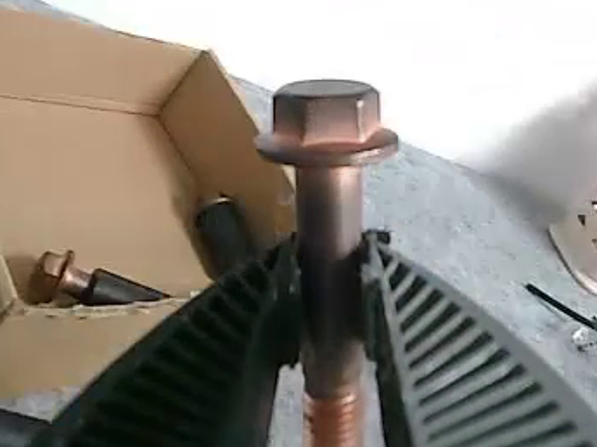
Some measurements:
Guess how far the spot at pixel (589, 350) is from the lens. A rough figure will do. Use a full sentence.
From where the picture was taken, the spot at pixel (589, 350) is about 511 mm away.
What's the camera's distance to the spot at pixel (104, 392)? A rough figure will do. Use a full sentence.
The depth of the spot at pixel (104, 392) is 102 mm.
For this image, determine the depth of the spot at pixel (256, 413). A rough figure will do. Use a full sentence.
From the lens, the spot at pixel (256, 413) is about 102 mm away.
How far apart are the spot at pixel (104, 392) and the spot at pixel (589, 350) in real space, point to point? A rough figure will do. Use a full sentence.
The segment joining the spot at pixel (104, 392) and the spot at pixel (589, 350) has a length of 466 mm.
Can you tell how far the spot at pixel (192, 434) is from the camera? A rough figure will do. Use a full sentence.
From where the picture was taken, the spot at pixel (192, 434) is about 95 mm away.
How far is the spot at pixel (535, 9) from me, looking through this camera? A rough figure will do. Use a full sentence.
Along the camera's viewing axis, the spot at pixel (535, 9) is 536 mm out.
